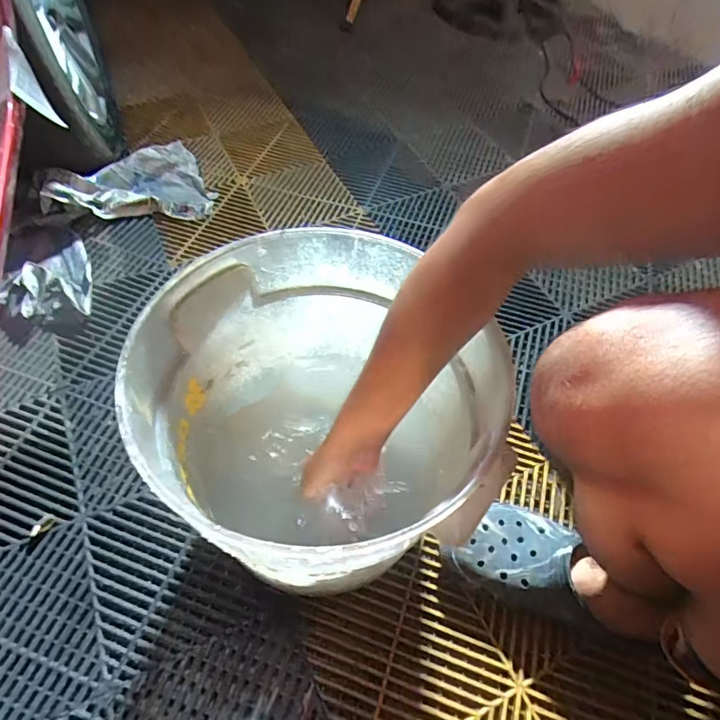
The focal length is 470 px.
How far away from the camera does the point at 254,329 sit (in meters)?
0.53

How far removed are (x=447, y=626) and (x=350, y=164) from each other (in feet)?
2.95

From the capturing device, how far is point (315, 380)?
599 millimetres

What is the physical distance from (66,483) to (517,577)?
56.7cm

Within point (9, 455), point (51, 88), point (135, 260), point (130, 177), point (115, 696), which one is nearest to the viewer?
point (115, 696)

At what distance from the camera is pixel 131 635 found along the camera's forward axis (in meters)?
0.52

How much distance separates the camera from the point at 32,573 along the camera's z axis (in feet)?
1.80

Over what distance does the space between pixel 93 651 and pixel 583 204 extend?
2.071 feet

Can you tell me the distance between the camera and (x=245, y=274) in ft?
1.55

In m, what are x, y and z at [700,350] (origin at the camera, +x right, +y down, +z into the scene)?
(0.142, -0.004, 0.195)

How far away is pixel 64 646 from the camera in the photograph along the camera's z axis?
0.51 metres

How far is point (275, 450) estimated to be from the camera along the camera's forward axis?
532mm

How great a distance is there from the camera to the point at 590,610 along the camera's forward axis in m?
0.49

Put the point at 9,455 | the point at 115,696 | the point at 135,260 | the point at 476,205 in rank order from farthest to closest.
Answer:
the point at 135,260, the point at 9,455, the point at 115,696, the point at 476,205

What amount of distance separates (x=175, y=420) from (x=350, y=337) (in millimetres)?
223

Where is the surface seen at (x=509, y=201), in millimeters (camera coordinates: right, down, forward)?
(103, -109, 321)

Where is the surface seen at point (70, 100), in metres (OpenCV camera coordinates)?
(-0.449, -0.402, 0.724)

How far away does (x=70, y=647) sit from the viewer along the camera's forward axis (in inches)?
20.00

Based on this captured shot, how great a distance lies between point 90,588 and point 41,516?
0.11m

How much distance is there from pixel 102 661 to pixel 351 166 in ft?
3.14

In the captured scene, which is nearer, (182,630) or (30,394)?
(182,630)

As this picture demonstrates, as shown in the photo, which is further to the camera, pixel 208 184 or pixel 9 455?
pixel 208 184

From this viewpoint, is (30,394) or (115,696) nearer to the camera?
(115,696)
